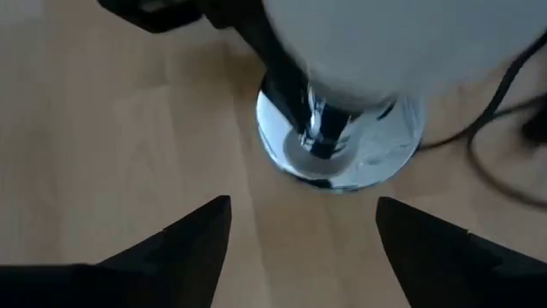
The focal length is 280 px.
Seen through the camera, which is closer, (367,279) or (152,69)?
(367,279)

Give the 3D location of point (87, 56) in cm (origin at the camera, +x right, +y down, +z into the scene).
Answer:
(-13.9, -7.2, 21.1)

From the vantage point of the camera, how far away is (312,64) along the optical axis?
0.204 feet

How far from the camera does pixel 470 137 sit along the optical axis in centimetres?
17.7

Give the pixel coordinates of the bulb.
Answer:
(405,42)

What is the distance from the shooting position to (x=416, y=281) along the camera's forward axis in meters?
0.079

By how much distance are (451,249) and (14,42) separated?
30.6 centimetres

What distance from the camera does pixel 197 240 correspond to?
0.241 feet

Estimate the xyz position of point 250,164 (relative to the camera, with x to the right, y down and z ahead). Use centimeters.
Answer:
(-1.5, 0.7, 18.7)

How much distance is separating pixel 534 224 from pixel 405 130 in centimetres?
9.4

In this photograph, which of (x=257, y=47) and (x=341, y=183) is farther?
(x=341, y=183)

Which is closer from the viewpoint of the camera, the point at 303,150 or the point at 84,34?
the point at 303,150

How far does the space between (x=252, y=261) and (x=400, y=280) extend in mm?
107

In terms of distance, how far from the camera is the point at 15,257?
0.625ft

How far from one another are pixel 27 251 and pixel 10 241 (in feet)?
0.049

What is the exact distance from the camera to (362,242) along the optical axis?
0.172 metres

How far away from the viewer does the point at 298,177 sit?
179 millimetres

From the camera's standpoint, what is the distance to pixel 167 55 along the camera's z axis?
0.674 ft
